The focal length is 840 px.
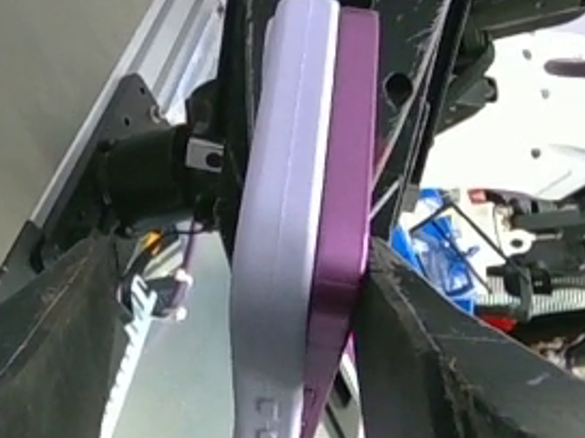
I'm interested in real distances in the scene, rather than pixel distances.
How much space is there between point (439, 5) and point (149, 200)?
1.076 ft

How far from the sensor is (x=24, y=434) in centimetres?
8.8

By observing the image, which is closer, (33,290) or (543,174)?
(33,290)

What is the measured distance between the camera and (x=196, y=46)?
0.74 meters

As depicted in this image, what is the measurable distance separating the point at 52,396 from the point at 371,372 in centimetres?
4.8

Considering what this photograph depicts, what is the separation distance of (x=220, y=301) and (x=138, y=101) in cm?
18.0

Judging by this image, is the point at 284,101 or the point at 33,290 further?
the point at 284,101

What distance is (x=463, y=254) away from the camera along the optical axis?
3.737 feet

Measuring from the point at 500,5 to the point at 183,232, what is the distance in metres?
0.37

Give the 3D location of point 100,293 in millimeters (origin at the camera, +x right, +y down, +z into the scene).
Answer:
(-30, 12, 132)

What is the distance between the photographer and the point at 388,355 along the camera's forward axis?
4.42 inches

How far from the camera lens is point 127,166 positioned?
1.728 feet

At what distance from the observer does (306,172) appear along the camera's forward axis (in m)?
0.14

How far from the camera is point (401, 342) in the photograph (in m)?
0.10

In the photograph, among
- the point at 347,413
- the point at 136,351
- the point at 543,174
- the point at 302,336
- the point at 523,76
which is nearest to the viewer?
the point at 302,336

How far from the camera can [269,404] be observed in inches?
6.05

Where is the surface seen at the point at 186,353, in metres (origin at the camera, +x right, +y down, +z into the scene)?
(-0.078, 0.097, 0.618)

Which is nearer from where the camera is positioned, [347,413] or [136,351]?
[136,351]

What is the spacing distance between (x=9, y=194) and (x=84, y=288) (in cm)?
37.7

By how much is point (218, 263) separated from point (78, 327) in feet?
1.91

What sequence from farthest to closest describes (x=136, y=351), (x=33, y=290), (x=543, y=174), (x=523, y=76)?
(x=136, y=351)
(x=543, y=174)
(x=523, y=76)
(x=33, y=290)

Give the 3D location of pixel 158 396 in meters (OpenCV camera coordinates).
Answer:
(-0.091, 0.119, 0.571)

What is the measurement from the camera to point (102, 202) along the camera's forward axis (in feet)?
1.75
